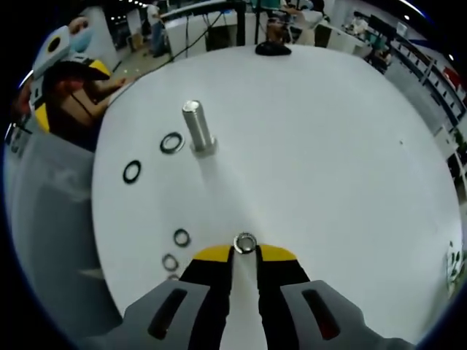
In reality, the small washer at (x=244, y=243) is 21 mm wide.
